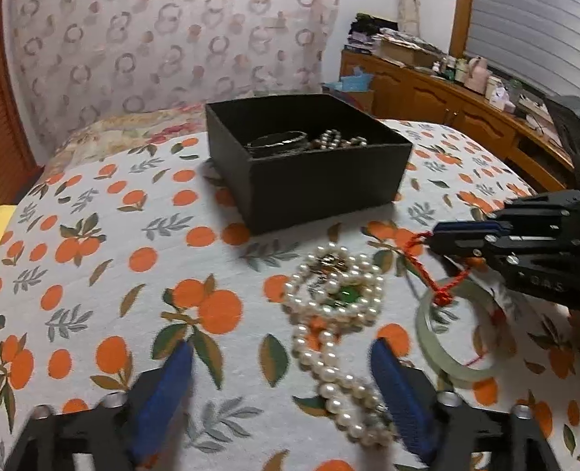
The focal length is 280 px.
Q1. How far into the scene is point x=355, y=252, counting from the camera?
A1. 18.3 centimeters.

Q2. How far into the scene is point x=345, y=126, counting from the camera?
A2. 25.9 centimeters.

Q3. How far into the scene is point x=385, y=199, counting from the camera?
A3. 22.0 centimeters.

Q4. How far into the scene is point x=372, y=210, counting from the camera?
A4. 21.8 centimeters.

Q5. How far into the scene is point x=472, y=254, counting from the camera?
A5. 16.2 centimeters.

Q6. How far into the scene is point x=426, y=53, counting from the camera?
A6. 137.1 centimeters.

